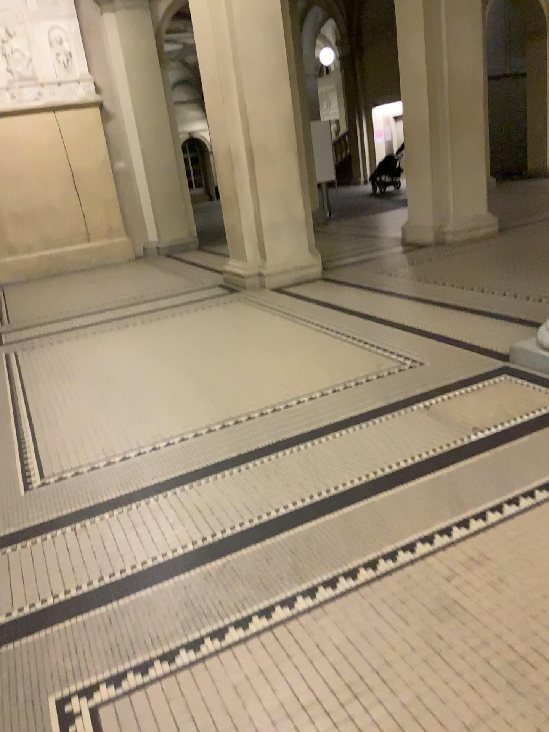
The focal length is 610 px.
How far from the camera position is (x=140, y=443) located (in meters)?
3.32

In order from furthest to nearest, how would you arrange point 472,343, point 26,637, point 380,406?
point 472,343, point 380,406, point 26,637

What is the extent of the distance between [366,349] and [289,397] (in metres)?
0.91

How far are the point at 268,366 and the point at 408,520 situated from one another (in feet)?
6.82

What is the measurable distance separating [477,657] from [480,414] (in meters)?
1.58

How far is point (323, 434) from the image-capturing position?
122 inches

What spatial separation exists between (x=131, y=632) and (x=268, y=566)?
0.50 metres

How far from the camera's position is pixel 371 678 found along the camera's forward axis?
1639mm

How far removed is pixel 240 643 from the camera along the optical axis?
5.98ft

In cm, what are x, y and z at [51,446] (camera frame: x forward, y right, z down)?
(344, -125, 50)

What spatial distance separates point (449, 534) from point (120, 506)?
140 cm

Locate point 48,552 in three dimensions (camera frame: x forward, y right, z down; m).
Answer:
(2.43, -0.90, 0.77)

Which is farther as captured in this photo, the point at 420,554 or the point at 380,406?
the point at 380,406

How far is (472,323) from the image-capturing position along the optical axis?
14.9 ft

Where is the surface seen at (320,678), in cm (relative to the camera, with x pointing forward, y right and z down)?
(166, 13, 87)

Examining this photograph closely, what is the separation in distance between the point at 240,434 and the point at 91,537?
100cm

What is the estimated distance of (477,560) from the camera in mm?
2027

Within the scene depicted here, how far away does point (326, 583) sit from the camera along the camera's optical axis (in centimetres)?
201

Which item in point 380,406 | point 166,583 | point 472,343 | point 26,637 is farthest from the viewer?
point 472,343

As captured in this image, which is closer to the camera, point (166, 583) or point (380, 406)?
point (166, 583)

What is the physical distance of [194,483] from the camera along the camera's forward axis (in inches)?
110

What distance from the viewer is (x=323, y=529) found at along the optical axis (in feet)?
7.58
